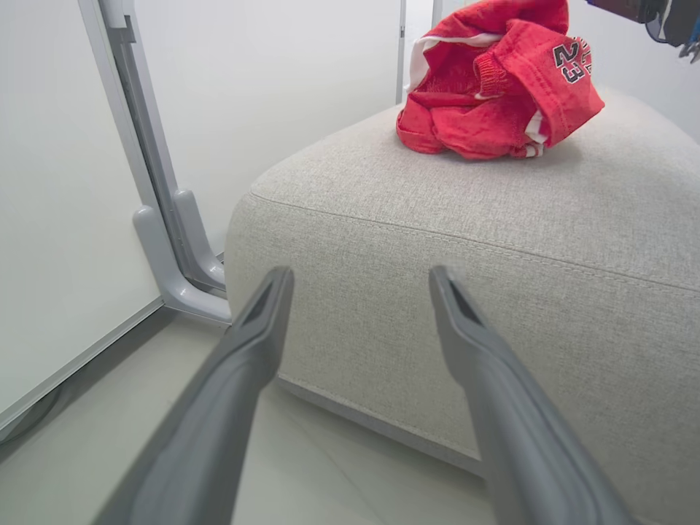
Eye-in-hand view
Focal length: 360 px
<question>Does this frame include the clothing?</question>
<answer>yes</answer>
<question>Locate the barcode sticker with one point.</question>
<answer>There isn't a barcode sticker in this view.</answer>
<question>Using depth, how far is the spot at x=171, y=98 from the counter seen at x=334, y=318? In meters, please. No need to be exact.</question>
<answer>I can't find the counter in this picture.</answer>
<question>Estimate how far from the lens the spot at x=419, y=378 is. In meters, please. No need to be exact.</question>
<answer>About 0.33 m.</answer>
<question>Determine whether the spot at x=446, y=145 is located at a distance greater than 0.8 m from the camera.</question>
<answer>no</answer>
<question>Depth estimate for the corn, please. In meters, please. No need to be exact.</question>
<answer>I can't find the corn in this picture.</answer>
